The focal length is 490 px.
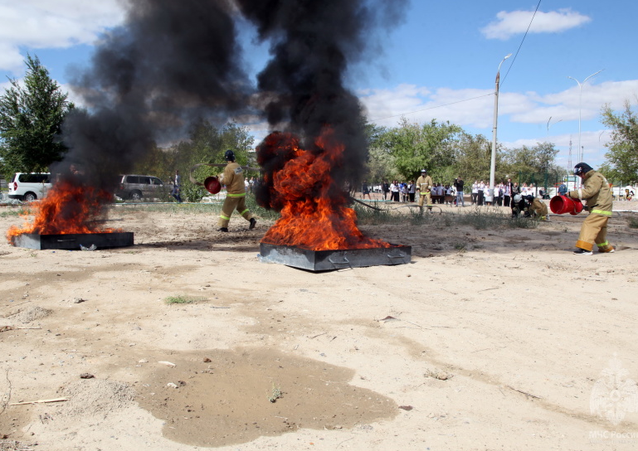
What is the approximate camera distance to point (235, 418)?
3.28m

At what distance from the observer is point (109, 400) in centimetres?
338

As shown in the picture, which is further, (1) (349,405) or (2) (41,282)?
(2) (41,282)

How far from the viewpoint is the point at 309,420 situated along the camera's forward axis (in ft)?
10.7

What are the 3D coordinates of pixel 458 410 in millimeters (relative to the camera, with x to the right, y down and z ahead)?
(964, 1282, 3390)

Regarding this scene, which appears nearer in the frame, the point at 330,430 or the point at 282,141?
the point at 330,430

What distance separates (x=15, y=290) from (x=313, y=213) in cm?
440

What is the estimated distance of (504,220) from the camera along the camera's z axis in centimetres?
1526

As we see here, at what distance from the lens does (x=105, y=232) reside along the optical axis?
9.66 m

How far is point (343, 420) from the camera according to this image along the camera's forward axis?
10.7ft

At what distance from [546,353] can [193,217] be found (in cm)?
1442

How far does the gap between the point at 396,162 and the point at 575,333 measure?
1674 inches

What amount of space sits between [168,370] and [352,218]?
4836 mm

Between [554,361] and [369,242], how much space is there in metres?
4.30

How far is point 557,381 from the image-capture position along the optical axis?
384 cm

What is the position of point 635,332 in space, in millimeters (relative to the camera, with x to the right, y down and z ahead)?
(3212, 1080, 4949)

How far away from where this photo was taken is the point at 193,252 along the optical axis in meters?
9.45

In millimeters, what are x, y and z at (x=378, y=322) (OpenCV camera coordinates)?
(631, 1029, 5180)

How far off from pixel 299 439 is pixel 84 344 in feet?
7.89

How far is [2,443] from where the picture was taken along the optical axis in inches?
113

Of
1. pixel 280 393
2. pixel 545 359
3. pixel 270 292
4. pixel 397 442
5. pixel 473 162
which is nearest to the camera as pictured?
pixel 397 442

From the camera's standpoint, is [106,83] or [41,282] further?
[106,83]

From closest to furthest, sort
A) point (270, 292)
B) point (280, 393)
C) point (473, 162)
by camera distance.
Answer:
point (280, 393) → point (270, 292) → point (473, 162)
